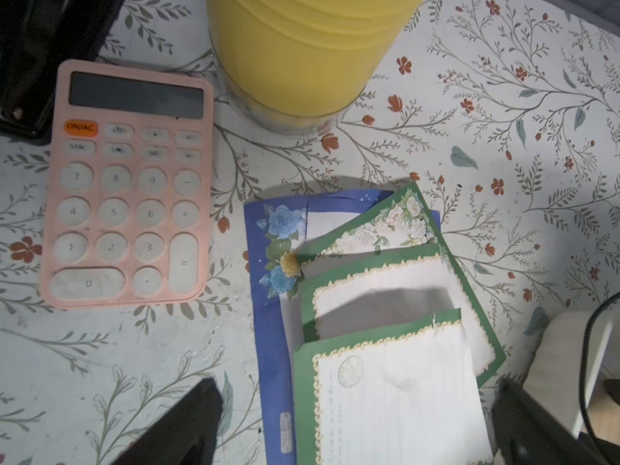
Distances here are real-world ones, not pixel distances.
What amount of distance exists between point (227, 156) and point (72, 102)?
0.09 meters

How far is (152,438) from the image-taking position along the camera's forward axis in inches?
3.09

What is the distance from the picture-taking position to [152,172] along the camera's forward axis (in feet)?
0.70

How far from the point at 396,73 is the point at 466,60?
8.6cm

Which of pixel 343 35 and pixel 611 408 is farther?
pixel 611 408

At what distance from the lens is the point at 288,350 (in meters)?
0.23

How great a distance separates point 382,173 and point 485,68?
0.550 ft

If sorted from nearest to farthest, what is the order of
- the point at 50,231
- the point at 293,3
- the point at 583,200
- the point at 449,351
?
the point at 293,3 < the point at 50,231 < the point at 449,351 < the point at 583,200

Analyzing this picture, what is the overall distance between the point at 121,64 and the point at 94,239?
114 millimetres

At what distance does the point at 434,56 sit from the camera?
0.939ft

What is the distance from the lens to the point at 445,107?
28.2 cm

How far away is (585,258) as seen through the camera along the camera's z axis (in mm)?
295

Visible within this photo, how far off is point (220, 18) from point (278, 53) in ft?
0.12

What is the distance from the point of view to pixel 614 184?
1.036 ft

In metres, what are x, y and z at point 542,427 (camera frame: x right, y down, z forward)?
(0.054, 0.042, 0.068)

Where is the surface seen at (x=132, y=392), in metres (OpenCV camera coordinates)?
(-0.103, 0.088, 0.212)

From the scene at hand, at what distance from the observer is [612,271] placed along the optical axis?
0.30 metres

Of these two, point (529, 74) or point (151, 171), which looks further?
point (529, 74)

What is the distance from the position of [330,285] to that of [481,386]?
15.9cm

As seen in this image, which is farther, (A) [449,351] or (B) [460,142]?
(B) [460,142]

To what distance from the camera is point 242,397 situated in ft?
0.73

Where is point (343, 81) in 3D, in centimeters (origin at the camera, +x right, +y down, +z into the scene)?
(1.9, -7.7, 16.7)

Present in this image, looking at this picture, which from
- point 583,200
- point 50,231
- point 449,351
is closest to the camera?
point 50,231
